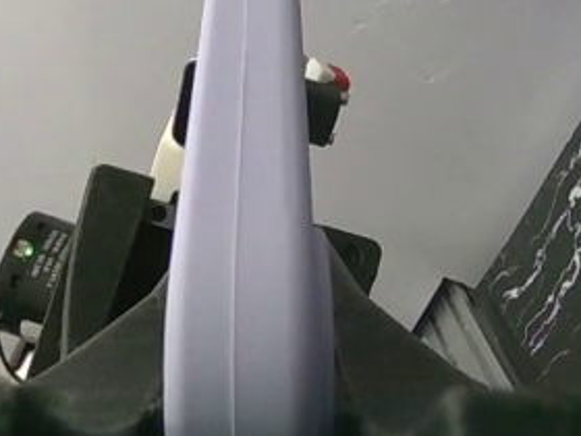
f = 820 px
Taking the case @ (250, 214) as the reference, the surface at (308, 40) is farther away by 65.3 cm.
The scene depth at the surface at (507, 264) is 74.2 cm.
From the viewpoint of this photo, the surface at (409, 256) is 82.1 cm away.
The camera is separated from the surface at (283, 337) by 7.3 cm.
Ranking the surface at (208, 175) and the surface at (21, 133) by depth, the farther comes out as the surface at (21, 133).
The case @ (250, 214) lies at a distance from the surface at (283, 337) of about 1.4 cm.
